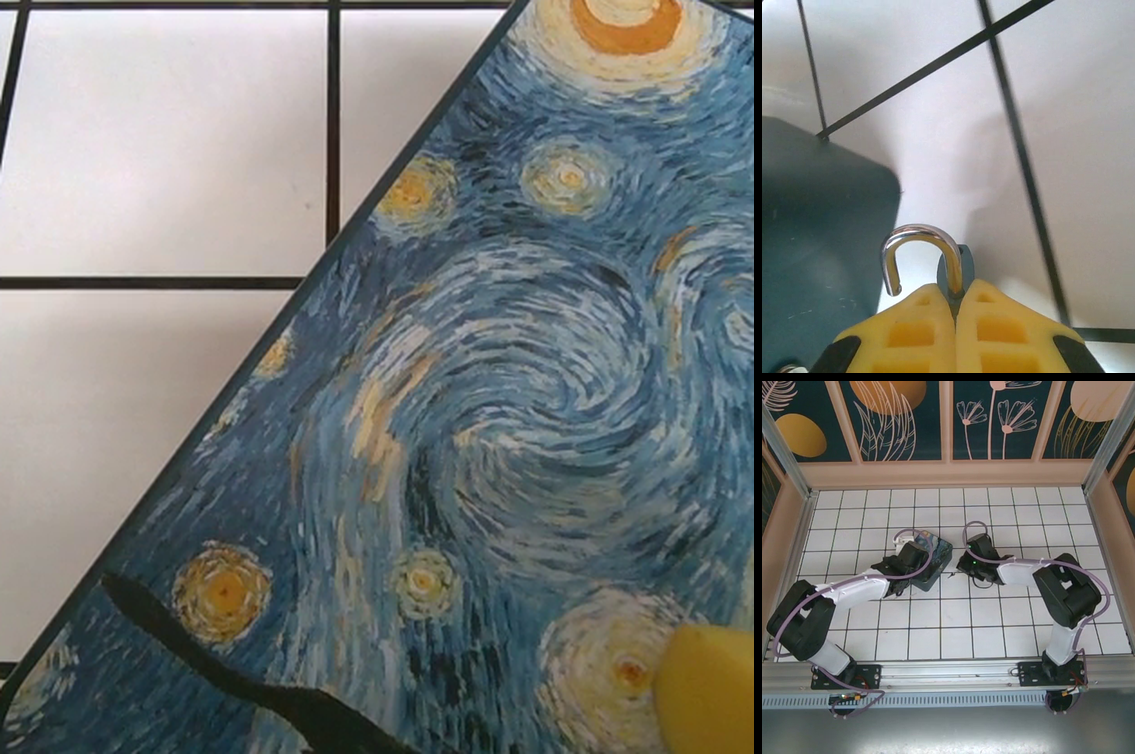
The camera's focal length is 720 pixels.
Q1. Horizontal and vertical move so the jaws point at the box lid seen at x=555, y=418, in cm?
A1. right by 3.2; up by 2.5

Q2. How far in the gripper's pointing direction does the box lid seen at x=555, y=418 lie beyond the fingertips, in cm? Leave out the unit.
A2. 2.1

